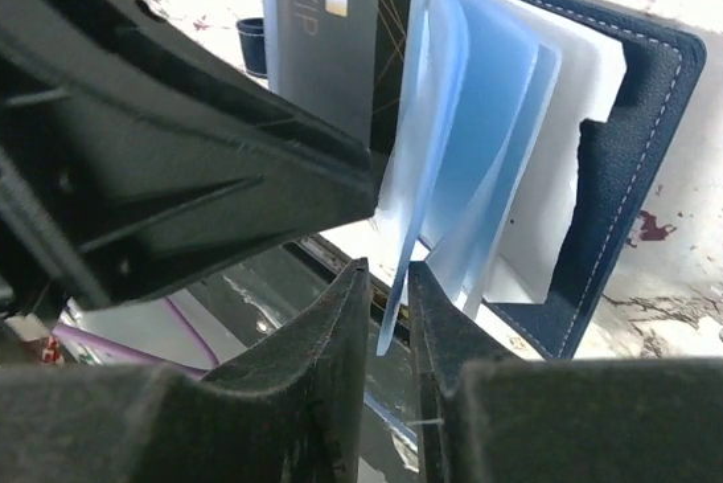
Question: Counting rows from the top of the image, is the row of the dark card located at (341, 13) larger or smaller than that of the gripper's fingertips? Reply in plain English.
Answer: The row number is smaller for the dark card located at (341, 13).

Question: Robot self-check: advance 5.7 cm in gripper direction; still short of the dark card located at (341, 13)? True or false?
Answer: true

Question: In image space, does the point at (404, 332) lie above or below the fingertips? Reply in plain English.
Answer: In the image, the point at (404, 332) is below the fingertips.

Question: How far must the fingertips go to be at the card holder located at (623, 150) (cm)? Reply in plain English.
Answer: 7.1 cm in a straight line.

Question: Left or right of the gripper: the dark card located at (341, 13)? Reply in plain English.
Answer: Left, no doubt.

